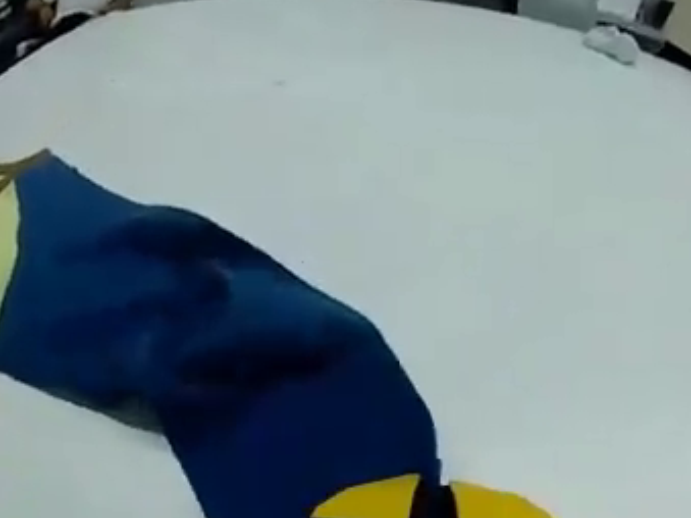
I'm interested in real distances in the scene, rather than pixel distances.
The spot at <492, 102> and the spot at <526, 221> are 7.6 in apart.
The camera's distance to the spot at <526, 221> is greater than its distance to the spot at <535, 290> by 1.7 in.
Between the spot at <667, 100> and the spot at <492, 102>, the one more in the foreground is the spot at <492, 102>.
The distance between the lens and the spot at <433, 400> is 6.7 in.
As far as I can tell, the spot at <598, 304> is 8.1 in from the camera.
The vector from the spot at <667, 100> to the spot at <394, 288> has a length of 23.6 in.
